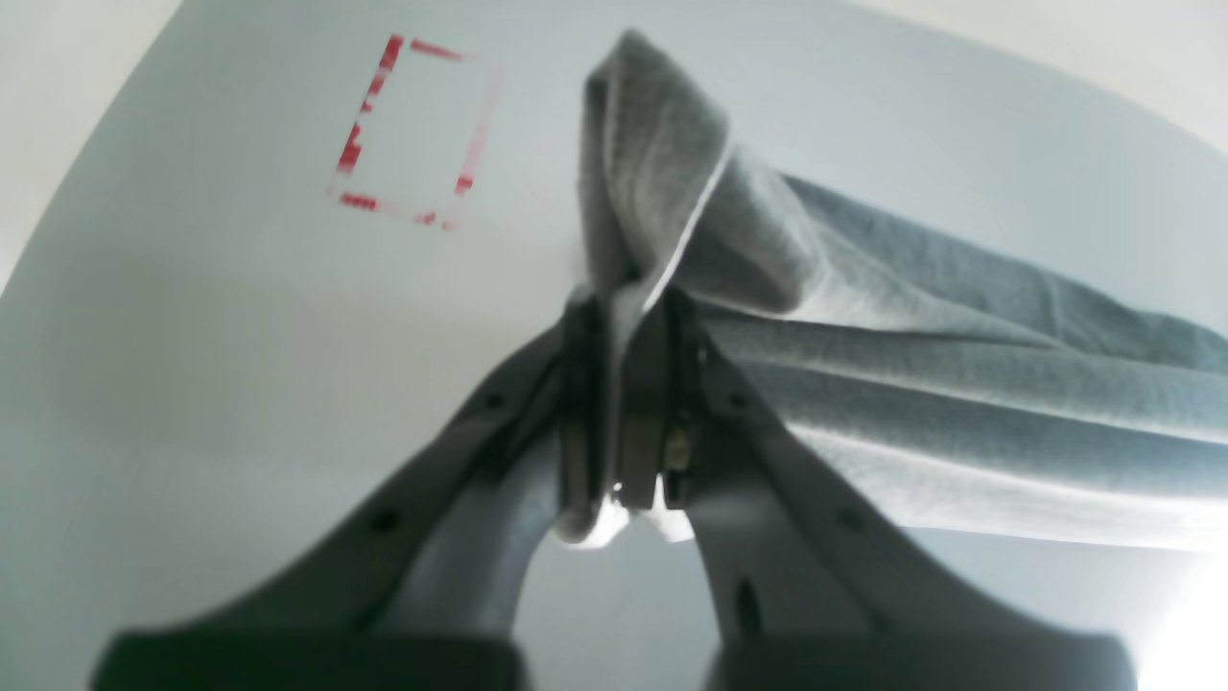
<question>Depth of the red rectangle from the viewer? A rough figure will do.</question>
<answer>36 cm</answer>
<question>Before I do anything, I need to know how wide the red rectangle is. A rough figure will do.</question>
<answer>9 cm</answer>
